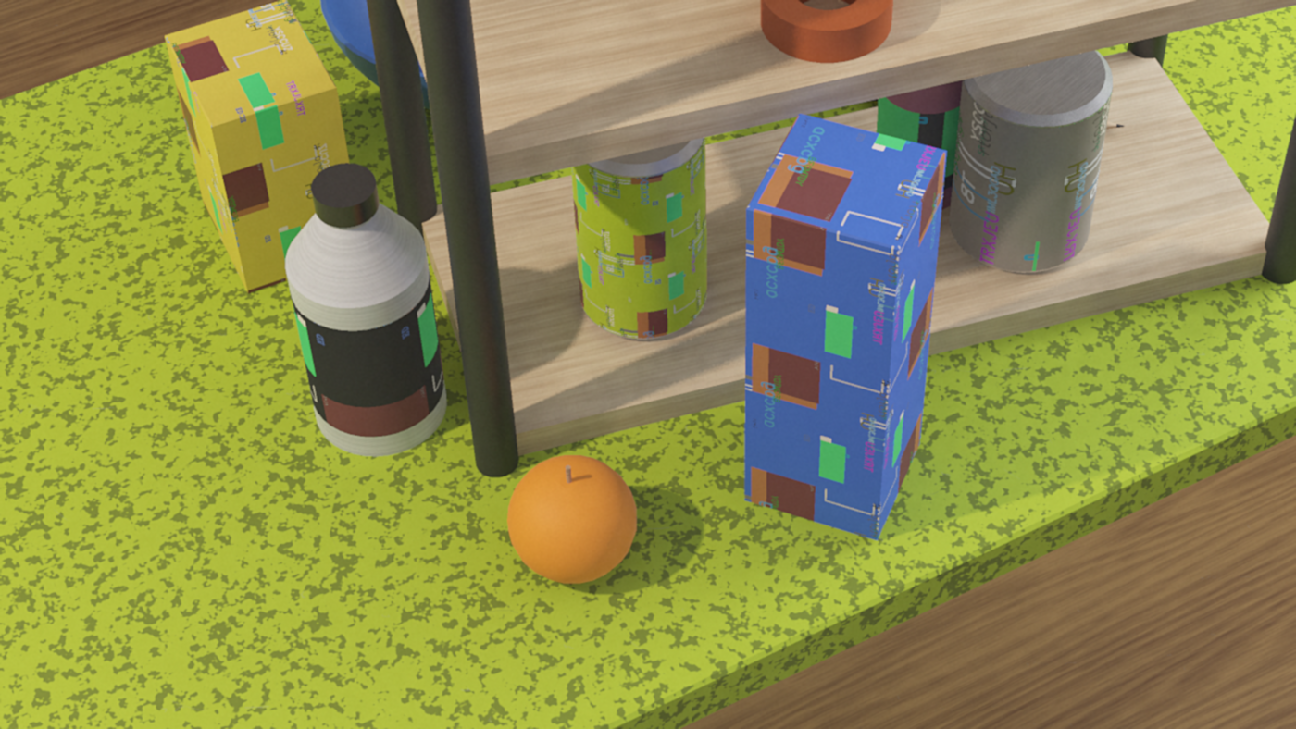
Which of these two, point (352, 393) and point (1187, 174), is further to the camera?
point (1187, 174)

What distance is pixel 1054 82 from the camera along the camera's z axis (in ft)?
3.779

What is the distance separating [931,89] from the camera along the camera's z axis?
1.186 metres

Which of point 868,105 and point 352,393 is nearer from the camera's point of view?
point 352,393

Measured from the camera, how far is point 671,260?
1150mm

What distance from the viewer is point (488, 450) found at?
44.92 inches

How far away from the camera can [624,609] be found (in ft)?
3.609

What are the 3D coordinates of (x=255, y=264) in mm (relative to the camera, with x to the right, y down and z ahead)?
(-208, -53, 1233)

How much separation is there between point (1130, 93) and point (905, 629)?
920 millimetres

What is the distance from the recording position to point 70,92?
1361mm

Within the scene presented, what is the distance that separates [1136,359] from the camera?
47.15 inches

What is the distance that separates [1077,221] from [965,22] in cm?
17.2

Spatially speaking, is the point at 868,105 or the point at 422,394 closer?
the point at 422,394

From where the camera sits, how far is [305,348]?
3.708 ft

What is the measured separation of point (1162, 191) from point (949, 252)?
126mm

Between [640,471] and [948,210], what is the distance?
0.767 ft

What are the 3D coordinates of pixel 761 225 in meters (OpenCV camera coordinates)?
(0.049, -0.060, 0.998)
